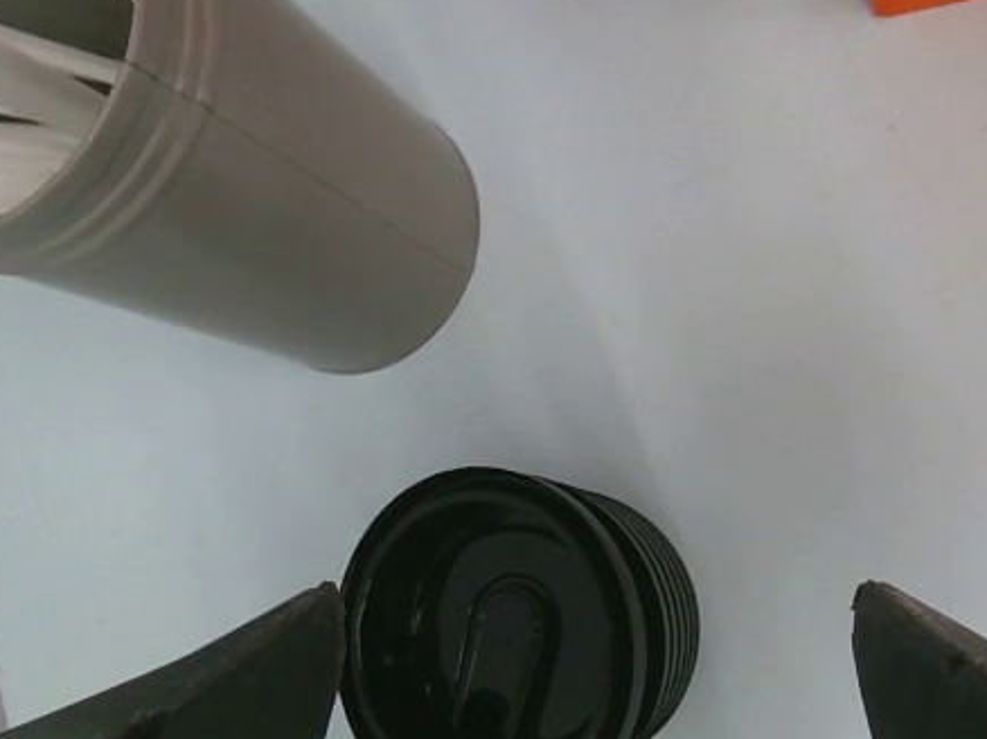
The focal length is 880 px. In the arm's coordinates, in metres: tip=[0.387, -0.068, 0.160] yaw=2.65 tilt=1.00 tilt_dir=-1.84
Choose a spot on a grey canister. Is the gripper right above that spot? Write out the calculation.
Grey canister: pixel (253, 197)
Going straight down, the gripper lands at: (743, 584)
Gap right in the picture: about -0.100 m
Gap up in the picture: about 0.097 m
Picture right, in the arm's axes = (cos(yaw), sin(yaw)) = (cos(2.65), sin(2.65)) = (-0.882, 0.472)
Picture up, in the arm's axes = (-sin(yaw), cos(yaw)) = (-0.472, -0.882)
Move = gap right * picture right + gap up * picture up = -0.100 * (-0.882, 0.472) + 0.097 * (-0.472, -0.882) = (0.042, -0.133) m
Goal = tip + move = (0.387, -0.068) + (0.042, -0.133) = (0.429, -0.201) m
Length of the move = sqrt(0.042^2 + (-0.133)^2) = 0.139 m
Lined up (within 0.02 m)? 0.139 >= 0.02, so no
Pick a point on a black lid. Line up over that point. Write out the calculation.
Black lid: pixel (494, 681)
Going straight down, the gripper lands at: (743, 584)
Gap right in the picture: about -0.055 m
Gap up in the picture: about -0.025 m
Picture right, in the arm's axes = (cos(yaw), sin(yaw)) = (cos(2.65), sin(2.65)) = (-0.882, 0.472)
Picture up, in the arm's axes = (-sin(yaw), cos(yaw)) = (-0.472, -0.882)
Move = gap right * picture right + gap up * picture up = -0.055 * (-0.882, 0.472) + (-0.025) * (-0.472, -0.882) = (0.060, -0.004) m
Goal = tip + move = (0.387, -0.068) + (0.060, -0.004) = (0.447, -0.072) m
Length of the move = sqrt(0.060^2 + (-0.004)^2) = 0.060 m
Lined up already (within 0.02 m)? 0.060 >= 0.02, so no
